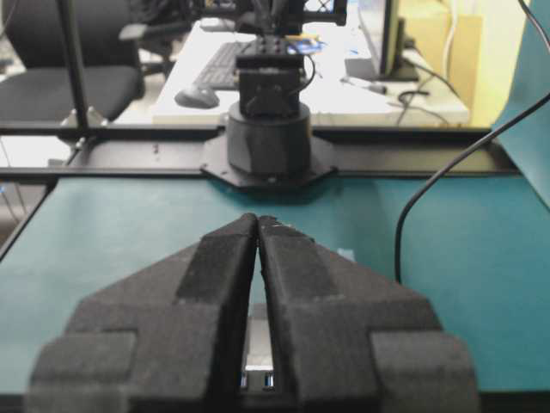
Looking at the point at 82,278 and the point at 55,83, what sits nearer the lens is the point at 82,278.
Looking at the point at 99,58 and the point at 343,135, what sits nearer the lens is the point at 343,135.
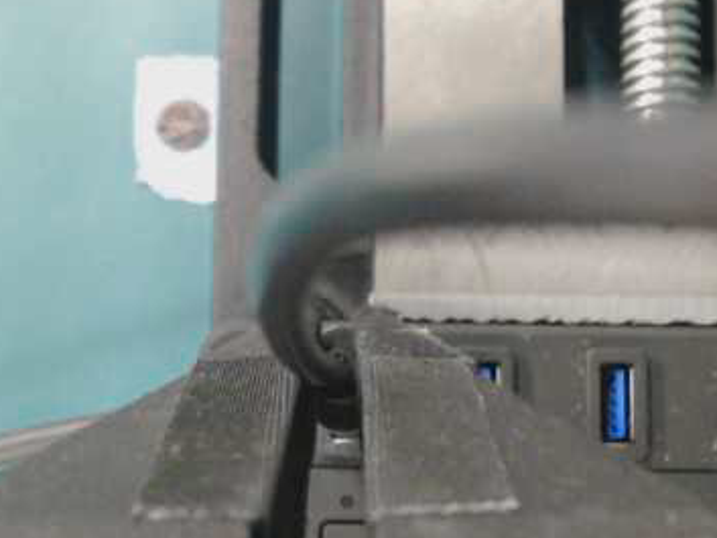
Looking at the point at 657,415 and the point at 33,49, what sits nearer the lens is the point at 657,415.
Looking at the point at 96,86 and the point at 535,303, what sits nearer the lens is the point at 535,303.
